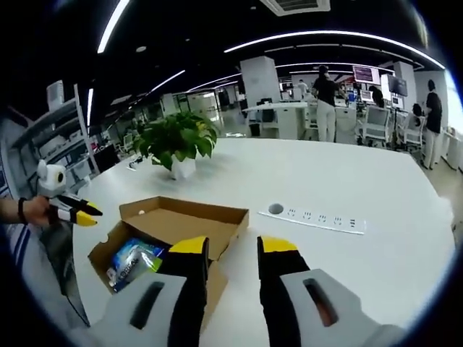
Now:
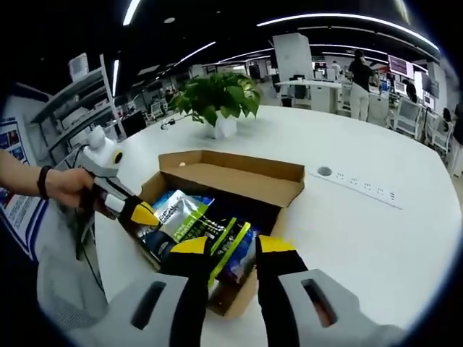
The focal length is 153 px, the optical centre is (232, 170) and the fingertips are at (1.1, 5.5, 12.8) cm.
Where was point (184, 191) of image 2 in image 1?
[142, 240]
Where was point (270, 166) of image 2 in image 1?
[217, 211]
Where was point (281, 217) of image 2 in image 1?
[211, 269]
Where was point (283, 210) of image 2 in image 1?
[213, 263]
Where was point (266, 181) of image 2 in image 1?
[211, 227]
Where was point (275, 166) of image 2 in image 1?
[221, 211]
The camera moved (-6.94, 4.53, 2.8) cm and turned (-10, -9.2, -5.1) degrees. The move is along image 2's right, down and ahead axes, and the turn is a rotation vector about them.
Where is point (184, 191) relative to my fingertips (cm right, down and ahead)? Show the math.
Same point in image 1: (142, 240)
Lens distortion: too large to triangulate
Depth by eye ≈ 31.6 cm
Right of the camera ≈ -10.4 cm
Down from the camera ≈ 4.5 cm
From the fingertips = (right, down, depth) − fingertips = (-10.4, 4.5, 31.6) − (1.1, 5.5, 12.8) = (-11.5, -1.0, 18.8) cm
Is that point where the fingertips would close? no
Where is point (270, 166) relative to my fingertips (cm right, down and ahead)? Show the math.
Same point in image 1: (217, 211)
Lens distortion: small
Without the rotation = (217, 211) rotated by (10, 9.2, 5.1) degrees = (239, 183)
Disparity in x = 239 − 270 = -31 px
Pixels from centre = 239 − 232 = 7 px
Depth = (focal length × move right − pixels from centre × move ahead) ÷ disparity = (153 × (-6.94) − 7 × 2.8) ÷ (-31) = (-1061.82 − 19.6) ÷ (-31) = -1081.42 ÷ (-31) = 34.9 cm
Right of the camera ≈ 9.0 cm
Down from the camera ≈ -1.0 cm
From the fingertips = (right, down, depth) − fingertips = (9.0, -1.0, 34.9) − (1.1, 5.5, 12.8) = (7.9, -6.5, 22.1) cm
Is that point where the fingertips would close? no
